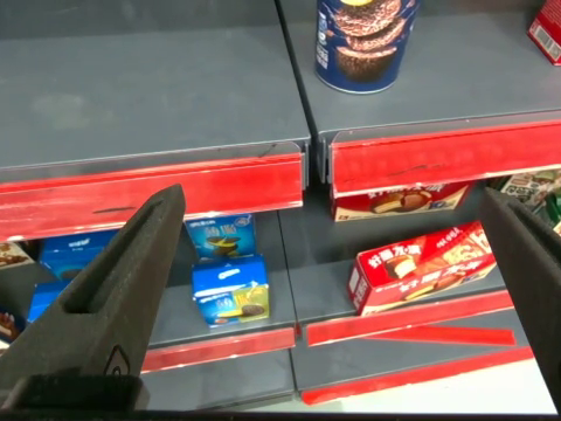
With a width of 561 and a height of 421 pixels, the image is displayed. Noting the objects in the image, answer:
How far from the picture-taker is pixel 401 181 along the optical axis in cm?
27.2

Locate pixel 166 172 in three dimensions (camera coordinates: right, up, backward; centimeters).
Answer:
(-7.3, 2.5, -25.0)

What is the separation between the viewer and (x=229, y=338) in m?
0.613

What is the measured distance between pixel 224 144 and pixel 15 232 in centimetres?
14.7

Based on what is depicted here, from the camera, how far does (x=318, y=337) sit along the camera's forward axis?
634 mm

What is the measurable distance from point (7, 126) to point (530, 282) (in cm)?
31.2

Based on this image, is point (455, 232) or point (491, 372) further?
point (491, 372)

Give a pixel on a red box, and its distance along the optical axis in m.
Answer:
(420, 263), 0.541 m

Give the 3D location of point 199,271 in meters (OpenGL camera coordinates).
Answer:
(-0.107, -0.082, -0.518)

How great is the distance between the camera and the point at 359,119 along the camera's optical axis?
263 mm

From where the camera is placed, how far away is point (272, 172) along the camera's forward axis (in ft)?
0.845

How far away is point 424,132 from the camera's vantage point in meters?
0.259

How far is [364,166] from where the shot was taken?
0.859 ft

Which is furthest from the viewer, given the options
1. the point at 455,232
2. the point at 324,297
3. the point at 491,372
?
the point at 491,372

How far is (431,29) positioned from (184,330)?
53.4 centimetres

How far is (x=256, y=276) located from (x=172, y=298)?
19.9 centimetres

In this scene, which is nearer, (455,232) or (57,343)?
(57,343)

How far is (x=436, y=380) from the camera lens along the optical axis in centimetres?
108.4
